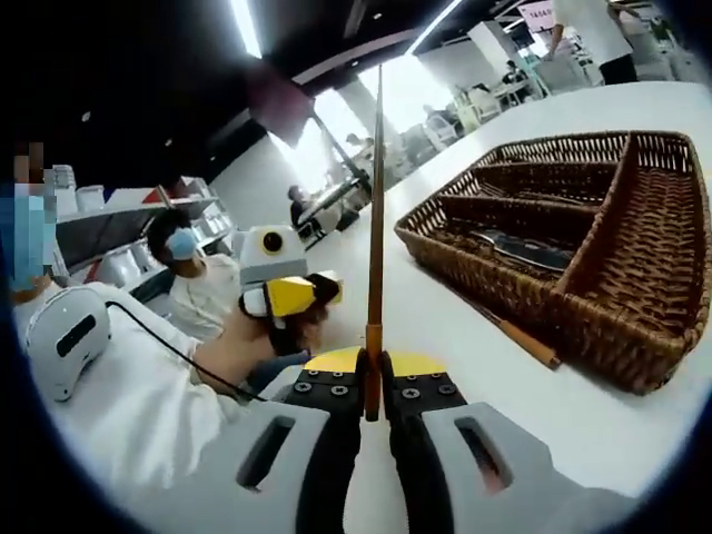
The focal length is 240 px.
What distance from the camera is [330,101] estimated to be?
12.335ft

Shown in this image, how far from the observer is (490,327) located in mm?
161

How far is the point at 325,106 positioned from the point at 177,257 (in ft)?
13.587

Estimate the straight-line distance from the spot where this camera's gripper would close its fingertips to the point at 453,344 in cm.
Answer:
7.5

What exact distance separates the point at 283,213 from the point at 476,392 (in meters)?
4.187

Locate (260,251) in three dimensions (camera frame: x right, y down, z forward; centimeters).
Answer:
(-11.8, 0.3, 23.9)

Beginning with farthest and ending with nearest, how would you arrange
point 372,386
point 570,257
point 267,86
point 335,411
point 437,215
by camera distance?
point 267,86
point 437,215
point 570,257
point 372,386
point 335,411

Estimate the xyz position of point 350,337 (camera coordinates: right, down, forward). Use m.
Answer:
(-0.021, 0.104, 0.264)

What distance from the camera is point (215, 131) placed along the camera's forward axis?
2.880 m

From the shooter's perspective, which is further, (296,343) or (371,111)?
(371,111)

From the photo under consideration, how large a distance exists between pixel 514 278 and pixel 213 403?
1.235 feet

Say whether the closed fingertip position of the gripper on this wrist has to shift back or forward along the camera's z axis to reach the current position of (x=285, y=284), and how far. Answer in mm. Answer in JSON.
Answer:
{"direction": "forward", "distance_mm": 24}

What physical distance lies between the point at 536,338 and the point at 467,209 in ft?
0.629

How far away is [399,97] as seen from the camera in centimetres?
379.2

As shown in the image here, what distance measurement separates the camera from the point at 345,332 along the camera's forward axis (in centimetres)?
27.9

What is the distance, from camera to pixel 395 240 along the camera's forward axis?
42.4 cm

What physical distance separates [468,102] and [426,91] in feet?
4.115

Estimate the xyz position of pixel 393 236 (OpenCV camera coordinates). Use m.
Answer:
(0.046, -0.025, 0.450)

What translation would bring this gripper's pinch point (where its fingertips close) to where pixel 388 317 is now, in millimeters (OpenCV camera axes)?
(11, 21, 127)

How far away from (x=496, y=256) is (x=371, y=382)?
172 mm

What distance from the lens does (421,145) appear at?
3.161 metres

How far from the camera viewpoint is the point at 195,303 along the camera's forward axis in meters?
0.681

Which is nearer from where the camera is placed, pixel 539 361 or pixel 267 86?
pixel 539 361

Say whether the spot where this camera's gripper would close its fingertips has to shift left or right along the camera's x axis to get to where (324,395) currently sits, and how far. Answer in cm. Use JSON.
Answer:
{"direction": "left", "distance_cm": 2.7}

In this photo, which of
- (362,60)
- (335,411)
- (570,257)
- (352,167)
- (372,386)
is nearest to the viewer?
(335,411)

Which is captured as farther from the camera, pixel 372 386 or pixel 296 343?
pixel 296 343

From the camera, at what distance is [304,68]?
293.8 cm
